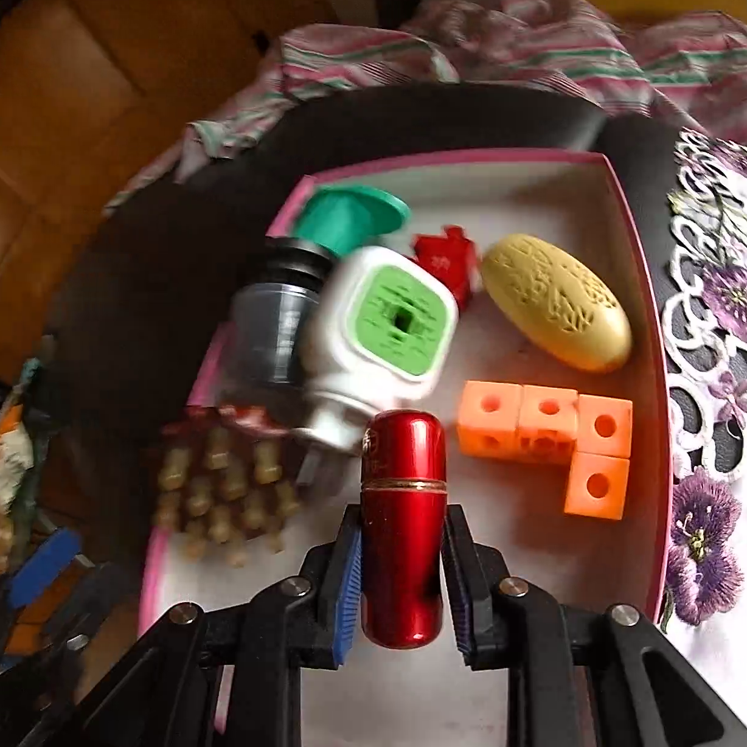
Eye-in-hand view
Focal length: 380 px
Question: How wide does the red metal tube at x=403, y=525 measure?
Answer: approx. 2 cm

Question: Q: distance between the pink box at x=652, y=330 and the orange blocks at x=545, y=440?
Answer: approx. 6 cm

